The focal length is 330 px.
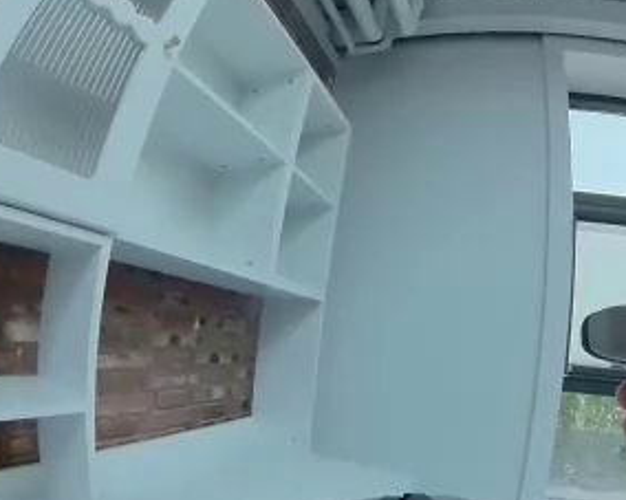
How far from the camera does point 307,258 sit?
3.569ft

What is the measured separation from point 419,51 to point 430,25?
0.455 feet

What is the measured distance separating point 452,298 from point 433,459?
2.004ft

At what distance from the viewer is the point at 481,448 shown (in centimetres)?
91.7

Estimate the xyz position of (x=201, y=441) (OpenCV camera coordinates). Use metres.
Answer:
(-0.336, 0.516, 0.839)

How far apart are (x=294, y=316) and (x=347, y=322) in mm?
304

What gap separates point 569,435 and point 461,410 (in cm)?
66.4

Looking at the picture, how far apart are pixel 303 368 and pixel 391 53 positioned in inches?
61.48

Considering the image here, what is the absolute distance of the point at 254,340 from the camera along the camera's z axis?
48.13 inches

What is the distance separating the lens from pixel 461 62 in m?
1.42

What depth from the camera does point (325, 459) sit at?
89.7 cm

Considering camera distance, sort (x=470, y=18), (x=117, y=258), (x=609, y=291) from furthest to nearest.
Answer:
(x=470, y=18) → (x=609, y=291) → (x=117, y=258)

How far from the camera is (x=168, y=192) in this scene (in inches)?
32.82

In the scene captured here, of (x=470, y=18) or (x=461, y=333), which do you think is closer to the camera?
(x=461, y=333)

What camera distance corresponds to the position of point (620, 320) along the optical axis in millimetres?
103

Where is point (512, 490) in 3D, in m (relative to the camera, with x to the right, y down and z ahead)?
(0.671, 0.830, 0.817)

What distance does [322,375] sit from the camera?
1.28 m

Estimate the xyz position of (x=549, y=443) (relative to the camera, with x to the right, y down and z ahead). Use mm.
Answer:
(795, 647, 811)

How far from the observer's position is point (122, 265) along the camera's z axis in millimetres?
799

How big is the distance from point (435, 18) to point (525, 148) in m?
0.79

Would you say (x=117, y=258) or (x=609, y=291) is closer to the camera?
(x=117, y=258)

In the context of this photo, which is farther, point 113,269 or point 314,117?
point 314,117

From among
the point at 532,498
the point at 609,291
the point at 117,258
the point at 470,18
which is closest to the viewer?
the point at 117,258
